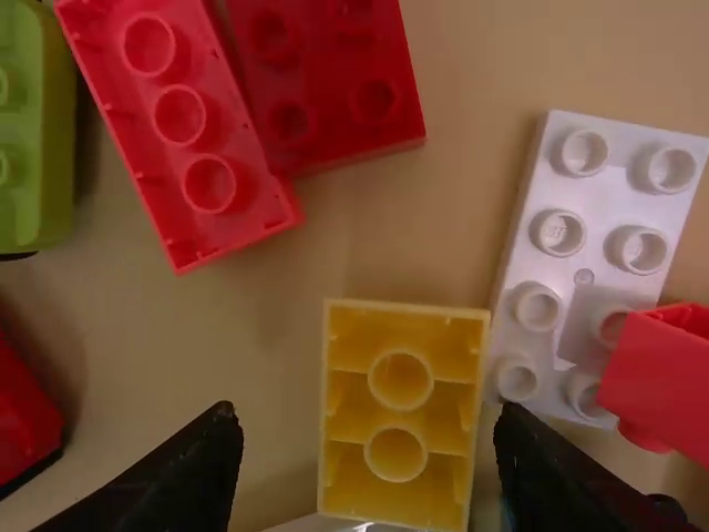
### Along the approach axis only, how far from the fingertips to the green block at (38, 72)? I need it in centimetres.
3.0 centimetres.

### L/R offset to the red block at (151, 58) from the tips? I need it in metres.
0.049 metres left.

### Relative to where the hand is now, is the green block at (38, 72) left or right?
Left.

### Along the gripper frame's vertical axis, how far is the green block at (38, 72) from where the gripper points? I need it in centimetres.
7.0 centimetres up.

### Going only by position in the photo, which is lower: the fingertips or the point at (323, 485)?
The point at (323, 485).

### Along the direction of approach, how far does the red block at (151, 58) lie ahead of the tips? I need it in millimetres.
39 millimetres.

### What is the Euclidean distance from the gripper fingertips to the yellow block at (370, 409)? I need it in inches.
0.4 inches.

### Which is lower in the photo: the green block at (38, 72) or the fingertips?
The fingertips.

